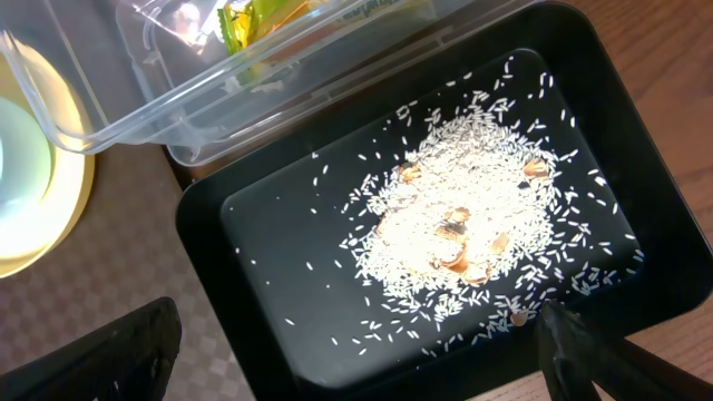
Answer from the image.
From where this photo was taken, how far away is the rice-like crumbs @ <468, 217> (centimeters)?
24.2
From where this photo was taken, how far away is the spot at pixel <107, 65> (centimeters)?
25.1
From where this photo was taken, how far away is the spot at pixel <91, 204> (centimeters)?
28.1
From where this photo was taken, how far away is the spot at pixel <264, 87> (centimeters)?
21.0
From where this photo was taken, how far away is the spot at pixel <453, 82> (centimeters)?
24.3
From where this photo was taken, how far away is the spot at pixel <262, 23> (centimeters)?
22.1
